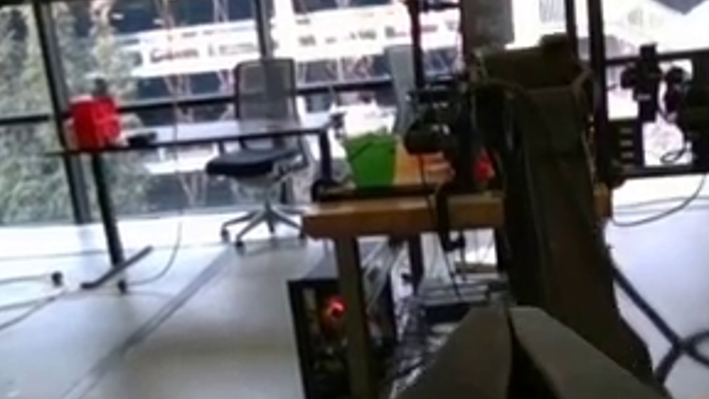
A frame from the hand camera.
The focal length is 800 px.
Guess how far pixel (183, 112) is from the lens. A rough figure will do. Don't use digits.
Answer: five hundred centimetres
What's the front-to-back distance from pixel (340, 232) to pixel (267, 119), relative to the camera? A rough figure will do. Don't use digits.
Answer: two hundred seventy-one centimetres
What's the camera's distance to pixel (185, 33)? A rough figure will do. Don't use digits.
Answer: four hundred eighty-eight centimetres
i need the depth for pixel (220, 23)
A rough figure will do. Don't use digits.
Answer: four hundred eighty-two centimetres
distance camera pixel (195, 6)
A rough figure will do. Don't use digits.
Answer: four hundred eighty-three centimetres
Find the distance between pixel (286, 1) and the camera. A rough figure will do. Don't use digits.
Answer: four hundred seventy-two centimetres
